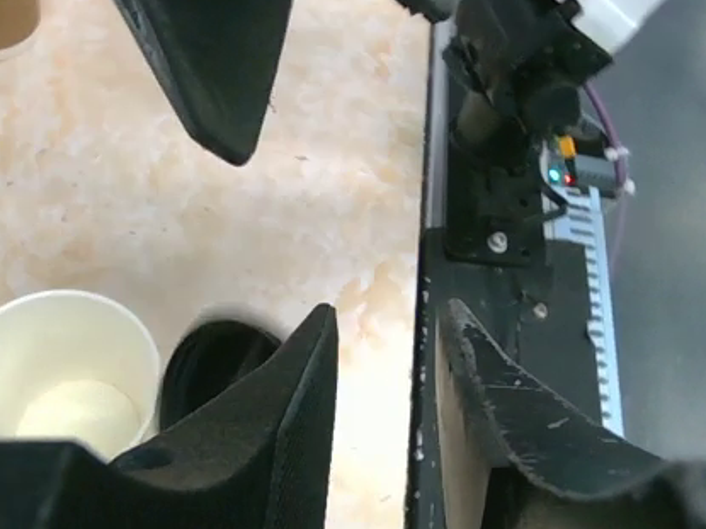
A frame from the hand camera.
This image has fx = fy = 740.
Seen from the camera, pixel x=125, y=232 lies at a depth of 18.0 inches.
Seen from the camera, pixel x=380, y=463 lies at a depth of 16.5 inches.
Seen from the camera, pixel x=645, y=194 lies at a depth of 21.2 inches.
Seen from the camera, pixel x=470, y=189 lies at a depth of 19.6 inches.
